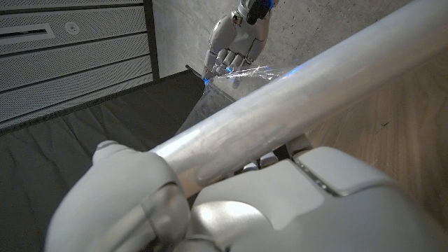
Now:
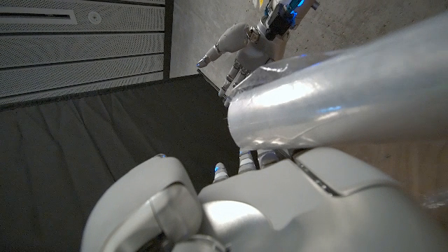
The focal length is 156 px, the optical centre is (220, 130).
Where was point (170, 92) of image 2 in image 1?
[161, 93]
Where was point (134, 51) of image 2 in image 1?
[119, 57]
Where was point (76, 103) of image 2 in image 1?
[66, 119]
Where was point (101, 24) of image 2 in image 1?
[81, 34]
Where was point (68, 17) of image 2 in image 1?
[45, 31]
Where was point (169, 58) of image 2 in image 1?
[156, 58]
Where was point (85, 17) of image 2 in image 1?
[62, 29]
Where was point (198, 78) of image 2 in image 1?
[188, 74]
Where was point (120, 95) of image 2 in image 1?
[110, 104]
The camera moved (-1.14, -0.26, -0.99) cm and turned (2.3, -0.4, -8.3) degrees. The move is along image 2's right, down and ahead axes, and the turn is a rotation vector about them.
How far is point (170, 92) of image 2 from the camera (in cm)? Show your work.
In image 1: (161, 93)
Lens distortion: small
Corrected for the turn = (161, 93) rotated by (-2.3, 0.4, 8.3) degrees = (168, 92)
Disparity in x = 168 − 170 = -2 px, too small to triangulate
Depth by eye ≈ 86.1 cm
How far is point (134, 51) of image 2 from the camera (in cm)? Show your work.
In image 1: (119, 57)
Lens distortion: small, but non-square pixels can throw off triangulation
Depth by eye ≈ 144.4 cm
